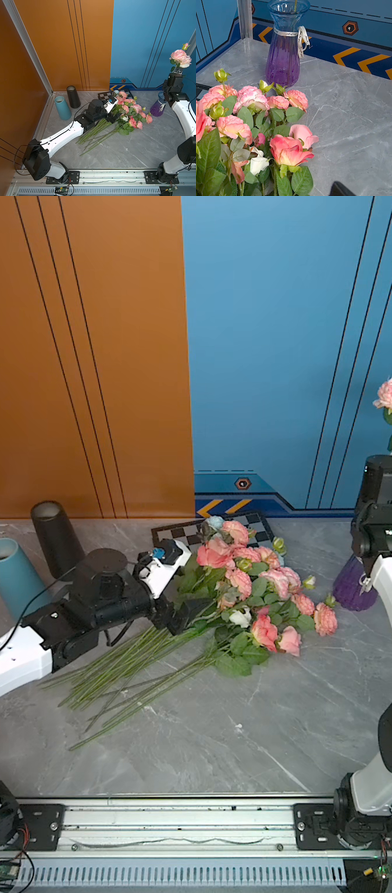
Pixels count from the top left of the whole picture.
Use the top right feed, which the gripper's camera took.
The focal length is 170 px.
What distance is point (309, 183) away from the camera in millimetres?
338

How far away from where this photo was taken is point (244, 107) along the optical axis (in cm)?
33.2

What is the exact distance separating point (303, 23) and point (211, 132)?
552mm

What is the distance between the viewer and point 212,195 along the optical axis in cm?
21.4

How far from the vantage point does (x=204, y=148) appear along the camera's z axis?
0.22m

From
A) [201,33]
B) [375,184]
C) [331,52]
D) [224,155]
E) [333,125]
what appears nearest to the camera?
[224,155]

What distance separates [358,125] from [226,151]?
34.7 centimetres

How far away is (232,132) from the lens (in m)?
0.27

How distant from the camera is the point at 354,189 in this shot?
1.247 feet

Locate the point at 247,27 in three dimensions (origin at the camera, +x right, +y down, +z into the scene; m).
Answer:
(-0.212, -0.302, 0.736)

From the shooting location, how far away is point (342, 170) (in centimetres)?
39.9

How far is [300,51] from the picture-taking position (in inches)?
18.44

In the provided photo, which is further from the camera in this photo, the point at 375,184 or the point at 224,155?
the point at 375,184

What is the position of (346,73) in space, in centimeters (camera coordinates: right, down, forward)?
(16.2, -7.6, 62.6)

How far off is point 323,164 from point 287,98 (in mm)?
163

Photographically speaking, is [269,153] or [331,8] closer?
[269,153]

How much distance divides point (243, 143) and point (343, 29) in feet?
1.66
